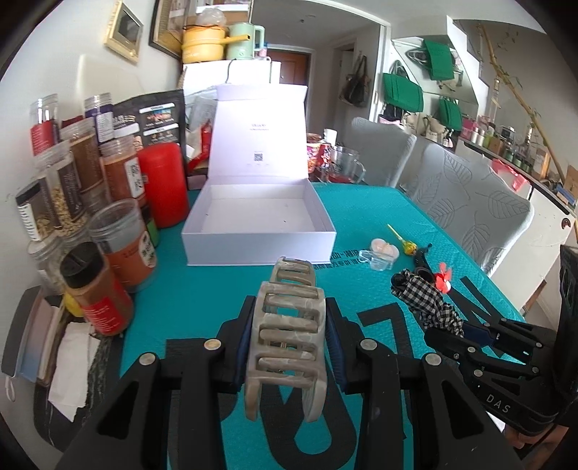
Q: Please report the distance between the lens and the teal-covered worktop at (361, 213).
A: 47.4 cm
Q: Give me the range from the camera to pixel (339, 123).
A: 255.7 cm
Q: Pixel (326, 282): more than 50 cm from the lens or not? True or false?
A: false
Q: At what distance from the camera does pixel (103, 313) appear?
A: 17.5 cm
